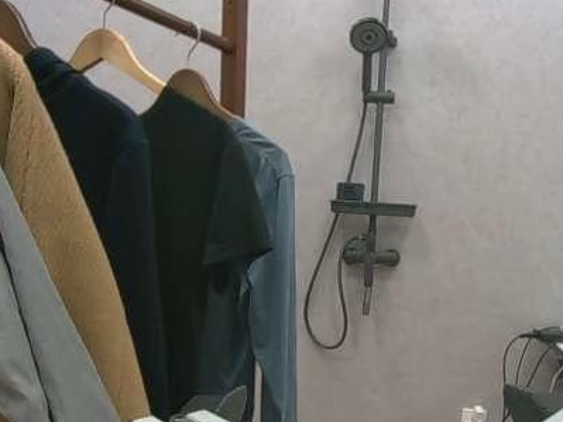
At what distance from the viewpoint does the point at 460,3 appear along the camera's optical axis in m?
1.869

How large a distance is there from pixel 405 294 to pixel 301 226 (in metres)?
0.434

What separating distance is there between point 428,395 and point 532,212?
73.1cm

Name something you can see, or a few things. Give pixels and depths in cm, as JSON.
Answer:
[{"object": "garment", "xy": [273, 292], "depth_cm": 90.3}]

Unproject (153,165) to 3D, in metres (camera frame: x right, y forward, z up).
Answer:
(-0.185, 0.851, 0.064)

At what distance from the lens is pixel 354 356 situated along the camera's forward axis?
6.290ft

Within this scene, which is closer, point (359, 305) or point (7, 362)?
point (7, 362)

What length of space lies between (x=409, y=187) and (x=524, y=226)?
0.410 meters

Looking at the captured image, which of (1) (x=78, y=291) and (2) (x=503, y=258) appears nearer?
(1) (x=78, y=291)

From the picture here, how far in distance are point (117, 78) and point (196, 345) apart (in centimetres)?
148.2

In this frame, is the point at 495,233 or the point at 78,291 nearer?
the point at 78,291

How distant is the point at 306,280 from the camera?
195.4 centimetres

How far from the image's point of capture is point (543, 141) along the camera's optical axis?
1.804 m

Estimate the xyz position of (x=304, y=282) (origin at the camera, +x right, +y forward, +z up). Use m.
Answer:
(0.081, 1.955, -0.254)

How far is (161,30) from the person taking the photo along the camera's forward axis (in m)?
2.054

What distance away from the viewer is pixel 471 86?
1857 millimetres

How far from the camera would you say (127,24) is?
6.848 ft

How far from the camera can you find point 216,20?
6.553 feet
